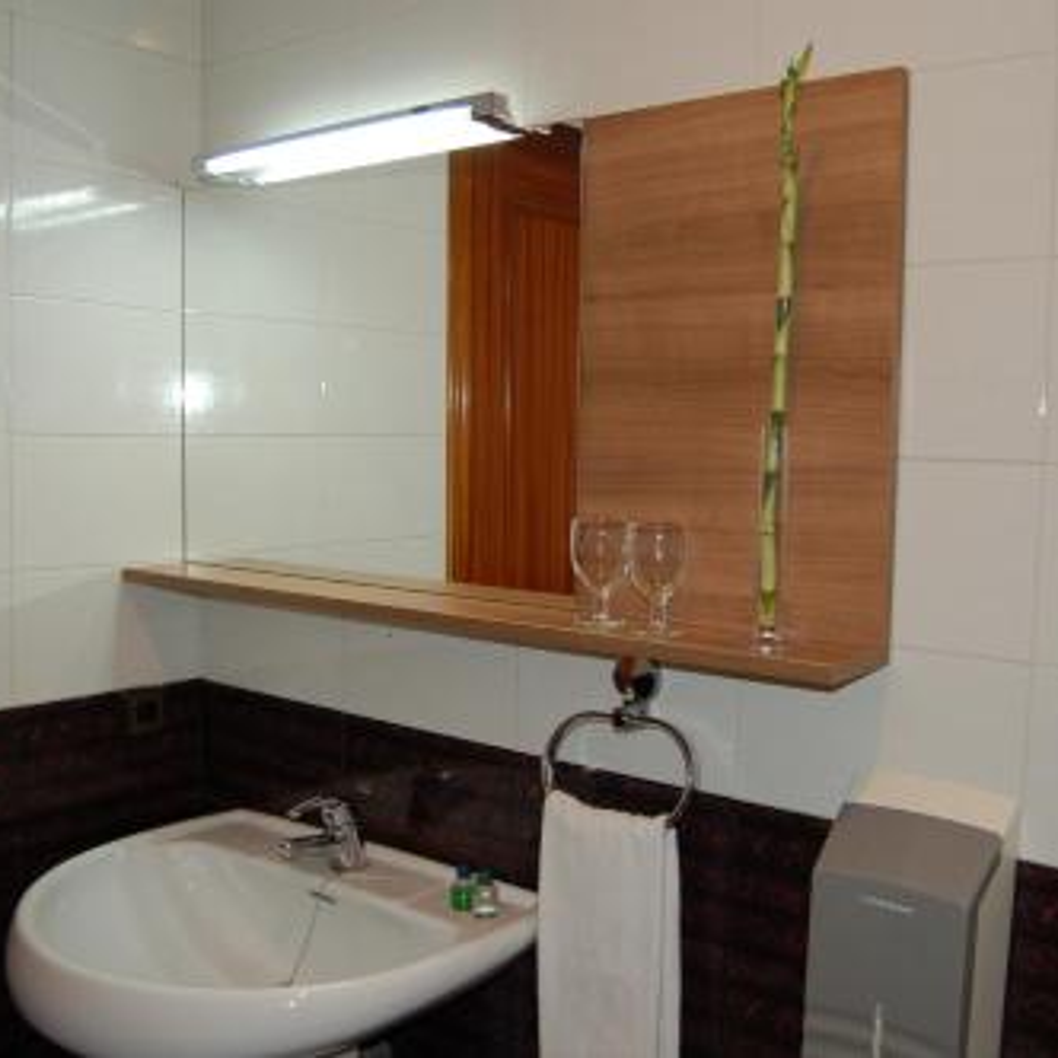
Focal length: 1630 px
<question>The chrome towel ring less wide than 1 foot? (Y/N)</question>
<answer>Y.</answer>
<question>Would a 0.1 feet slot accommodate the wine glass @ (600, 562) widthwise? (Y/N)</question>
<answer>N.</answer>
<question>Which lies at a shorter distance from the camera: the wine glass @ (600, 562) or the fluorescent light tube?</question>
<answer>The wine glass.</answer>
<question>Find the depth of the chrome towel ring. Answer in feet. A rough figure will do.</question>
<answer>7 feet.</answer>
